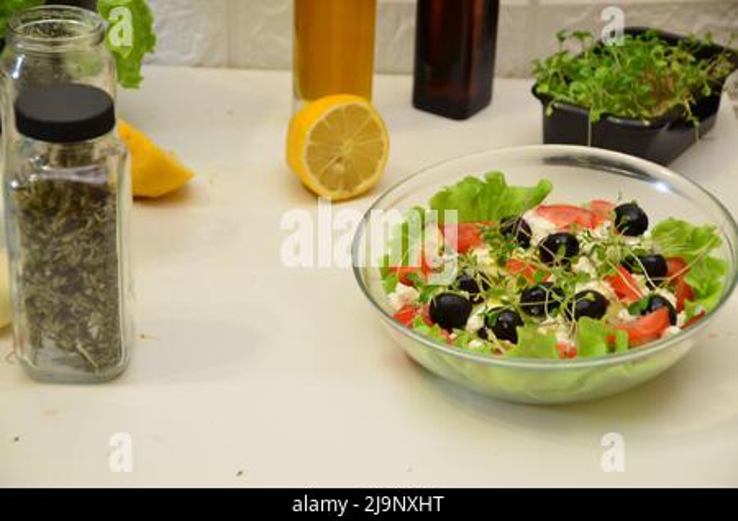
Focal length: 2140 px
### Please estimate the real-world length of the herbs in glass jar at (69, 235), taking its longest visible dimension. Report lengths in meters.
It comes to about 0.148 meters.

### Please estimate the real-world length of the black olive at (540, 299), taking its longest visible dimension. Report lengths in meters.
It comes to about 0.023 meters.

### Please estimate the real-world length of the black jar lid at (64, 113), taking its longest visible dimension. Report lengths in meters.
It comes to about 0.048 meters.

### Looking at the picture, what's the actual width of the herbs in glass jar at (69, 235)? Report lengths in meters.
About 0.058 meters, judging by the image.

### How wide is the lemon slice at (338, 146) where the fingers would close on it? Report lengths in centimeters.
It measures about 6.2 centimeters.

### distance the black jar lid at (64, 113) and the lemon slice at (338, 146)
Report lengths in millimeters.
~280 millimeters

